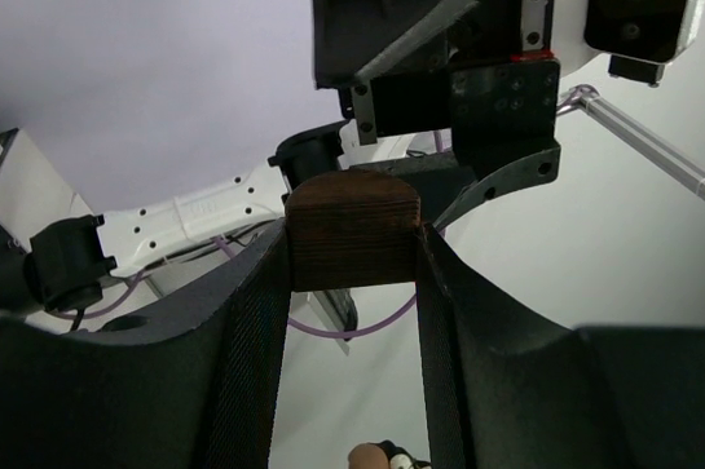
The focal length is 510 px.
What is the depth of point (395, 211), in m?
0.132
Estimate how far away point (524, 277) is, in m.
1.294
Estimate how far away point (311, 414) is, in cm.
135.3
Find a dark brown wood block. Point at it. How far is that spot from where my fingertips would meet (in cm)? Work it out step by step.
Where the fingertips would meet: at (353, 226), depth ≈ 14.9 cm
Dark brown wood block: at (353, 221), depth ≈ 13.1 cm
Ahead = object depth - fingertip depth = 13.1 - 14.9 = -1.8 cm
Right of the fingertips ≈ 0.1 cm
Down from the fingertips ≈ -0.3 cm
Distance = sqrt(ahead^2 + right^2 + down^2) = sqrt((-1.8)^2 + 0.1^2 + (-0.3)^2) = 1.8 cm
